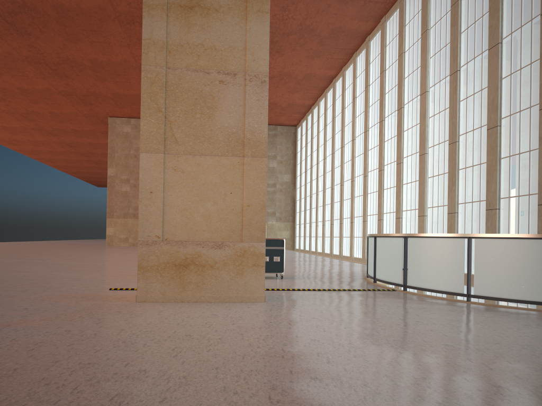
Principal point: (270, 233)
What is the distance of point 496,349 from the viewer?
22.5ft

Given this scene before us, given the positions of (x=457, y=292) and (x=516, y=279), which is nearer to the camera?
(x=516, y=279)

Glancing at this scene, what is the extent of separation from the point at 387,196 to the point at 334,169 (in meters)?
14.3

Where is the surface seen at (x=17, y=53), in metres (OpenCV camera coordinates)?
(-22.21, -15.85, 41.07)

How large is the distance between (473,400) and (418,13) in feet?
92.8

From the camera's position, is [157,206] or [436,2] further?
[436,2]

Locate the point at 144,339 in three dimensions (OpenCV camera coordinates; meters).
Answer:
(-1.92, 1.61, 7.13)

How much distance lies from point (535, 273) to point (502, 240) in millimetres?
1045

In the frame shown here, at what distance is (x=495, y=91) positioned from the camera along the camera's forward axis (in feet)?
65.3

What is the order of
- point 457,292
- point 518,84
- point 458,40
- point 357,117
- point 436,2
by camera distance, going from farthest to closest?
point 357,117 → point 436,2 → point 458,40 → point 518,84 → point 457,292

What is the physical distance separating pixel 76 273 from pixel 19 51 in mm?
31511

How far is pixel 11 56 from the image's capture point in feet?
137

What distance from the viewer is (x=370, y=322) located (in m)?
8.93

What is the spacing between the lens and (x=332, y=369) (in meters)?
5.67

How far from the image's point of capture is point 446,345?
7.07 m

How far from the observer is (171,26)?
11.2 metres

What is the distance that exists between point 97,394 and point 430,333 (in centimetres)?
550

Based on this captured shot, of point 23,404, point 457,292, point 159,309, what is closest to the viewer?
point 23,404

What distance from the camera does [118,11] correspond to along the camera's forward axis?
33.0m

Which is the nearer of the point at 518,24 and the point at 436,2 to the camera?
the point at 518,24

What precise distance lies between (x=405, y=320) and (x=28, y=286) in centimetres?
1089

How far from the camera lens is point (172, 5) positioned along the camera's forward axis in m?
11.2

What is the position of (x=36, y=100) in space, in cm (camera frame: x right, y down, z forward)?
(-2784, -1585, 5555)
